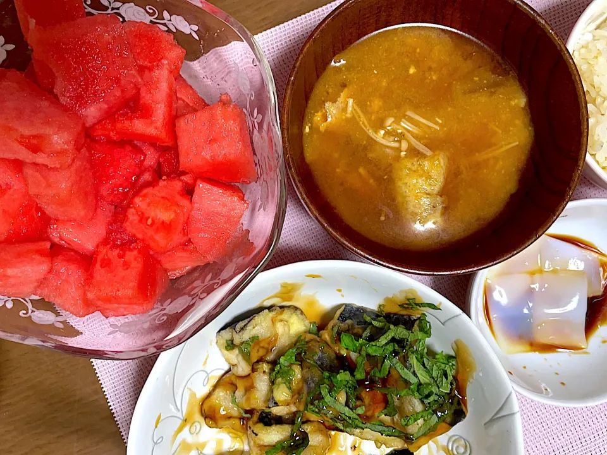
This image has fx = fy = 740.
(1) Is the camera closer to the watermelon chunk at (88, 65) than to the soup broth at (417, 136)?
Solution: Yes
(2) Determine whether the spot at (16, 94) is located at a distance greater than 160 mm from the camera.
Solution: Yes
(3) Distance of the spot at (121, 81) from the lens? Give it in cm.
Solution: 25.7 cm or so.
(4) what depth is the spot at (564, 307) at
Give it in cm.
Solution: It's 31.2 cm away.
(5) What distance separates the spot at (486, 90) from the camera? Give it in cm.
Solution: 29.9 cm from the camera.
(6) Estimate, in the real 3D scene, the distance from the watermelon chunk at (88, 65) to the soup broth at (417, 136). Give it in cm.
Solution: Roughly 12.8 cm in a straight line.
